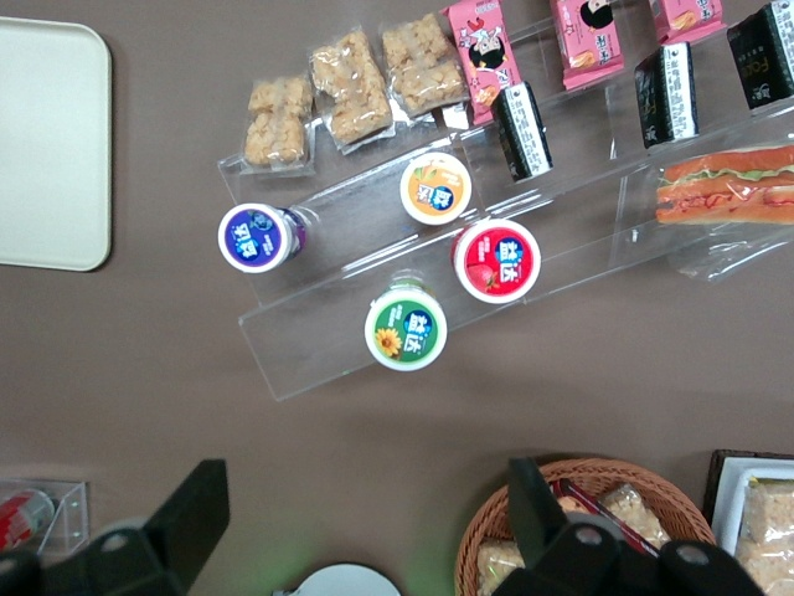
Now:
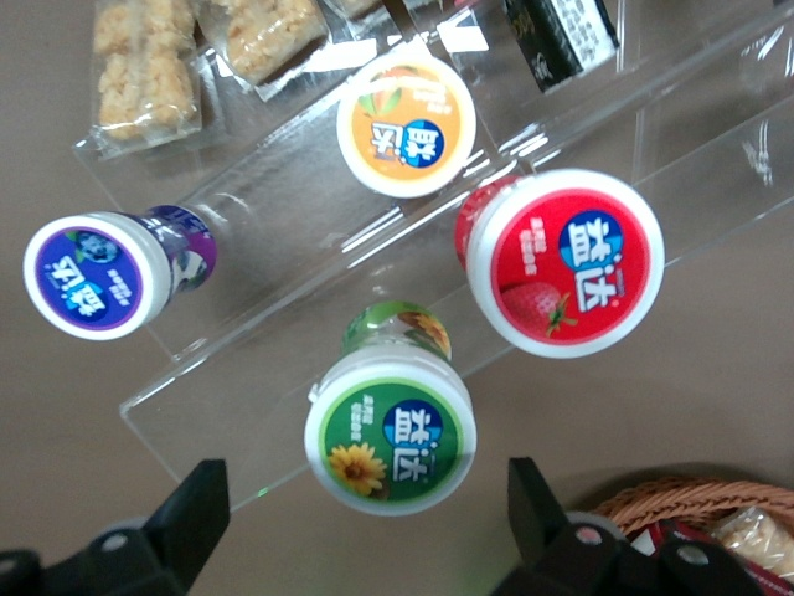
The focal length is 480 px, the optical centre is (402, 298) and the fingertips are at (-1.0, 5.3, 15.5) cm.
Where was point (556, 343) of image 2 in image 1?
[488, 294]
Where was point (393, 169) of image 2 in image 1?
[425, 208]
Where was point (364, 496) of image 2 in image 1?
[388, 356]
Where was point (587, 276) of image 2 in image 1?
[505, 266]
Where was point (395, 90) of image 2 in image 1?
[433, 169]
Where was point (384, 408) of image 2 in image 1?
[406, 312]
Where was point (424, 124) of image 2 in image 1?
[445, 189]
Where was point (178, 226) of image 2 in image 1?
[293, 220]
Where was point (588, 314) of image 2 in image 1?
[504, 283]
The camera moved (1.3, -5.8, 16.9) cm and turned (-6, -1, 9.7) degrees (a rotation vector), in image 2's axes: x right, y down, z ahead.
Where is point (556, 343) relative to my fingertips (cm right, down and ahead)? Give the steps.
Match in image 1: (488, 294)
Lens distortion: small
With the camera's turn undone = (488, 294) rotated by (6, 1, -9.7) degrees = (491, 228)
Parallax in y = 228 - 343 = -115 px
Pixels from centre = 228 - 298 = -70 px
Depth = (focal length × move down - pixels from centre × move ahead) / parallax = (480 × (-5.8) - (-70) × 16.9) / (-115) = (-2784 - (-1183)) / (-115) = -1601 / (-115) = 13.9 cm
Right of the camera = (x - centre x) × depth / focal length = (556 - 402) × 13.9 / 480 = 4.5 cm
Down from the camera = (y - centre y) × depth / focal length = (343 - 298) × 13.9 / 480 = 1.3 cm
Offset = (right, down, depth) - fingertips = (4.5, 1.3, 13.9) - (-1.0, 5.3, 15.5) = (5.5, -4.0, -1.6) cm
Would the fingertips close on that exact spot? no
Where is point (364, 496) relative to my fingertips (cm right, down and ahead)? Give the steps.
Match in image 1: (388, 356)
Lens distortion: small
With the camera's turn undone = (388, 356) rotated by (6, 1, -9.7) degrees = (402, 306)
Parallax in y = 306 - 496 = -190 px
Pixels from centre = 306 - 298 = 8 px
Depth = (focal length × move down - pixels from centre × move ahead) / parallax = (480 × (-5.8) - 8 × 16.9) / (-190) = (-2784 - 135.2) / (-190) = -2919.2 / (-190) = 15.4 cm
Right of the camera = (x - centre x) × depth / focal length = (364 - 402) × 15.4 / 480 = -1.2 cm
Down from the camera = (y - centre y) × depth / focal length = (496 - 298) × 15.4 / 480 = 6.4 cm
Offset = (right, down, depth) - fingertips = (-1.2, 6.4, 15.4) - (-1.0, 5.3, 15.5) = (-0.2, 1.1, -0.1) cm
Would the fingertips close on that exact spot? maybe
